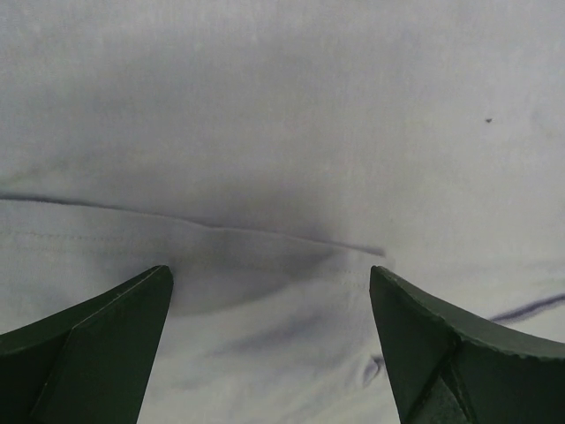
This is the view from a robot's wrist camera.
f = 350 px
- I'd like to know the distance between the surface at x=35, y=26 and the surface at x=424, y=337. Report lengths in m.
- Approx. 0.155m
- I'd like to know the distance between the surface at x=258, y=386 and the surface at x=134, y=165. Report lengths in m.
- Approx. 0.141m
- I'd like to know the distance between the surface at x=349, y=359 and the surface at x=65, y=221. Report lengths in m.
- Approx. 0.169m
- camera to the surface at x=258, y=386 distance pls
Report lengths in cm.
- Approx. 19.8cm
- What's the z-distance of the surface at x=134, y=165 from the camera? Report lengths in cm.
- Approx. 13.7cm
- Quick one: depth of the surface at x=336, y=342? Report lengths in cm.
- Approx. 20.1cm
